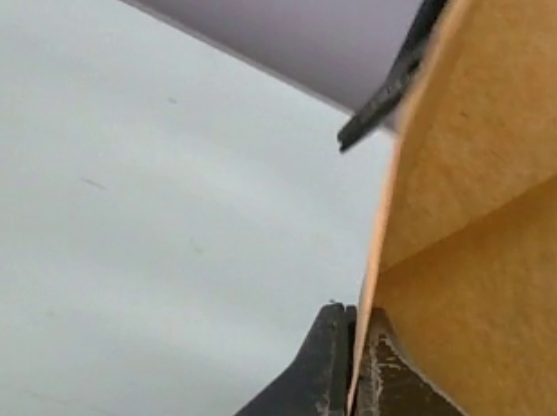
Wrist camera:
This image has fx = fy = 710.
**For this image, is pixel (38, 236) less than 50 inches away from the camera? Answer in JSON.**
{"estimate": true}

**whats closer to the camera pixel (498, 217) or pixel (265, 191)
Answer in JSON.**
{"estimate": "pixel (498, 217)"}

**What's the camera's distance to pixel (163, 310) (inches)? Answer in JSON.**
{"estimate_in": 24.4}

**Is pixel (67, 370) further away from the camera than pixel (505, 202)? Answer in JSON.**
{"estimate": true}

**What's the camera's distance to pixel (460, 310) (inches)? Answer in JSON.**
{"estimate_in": 5.3}

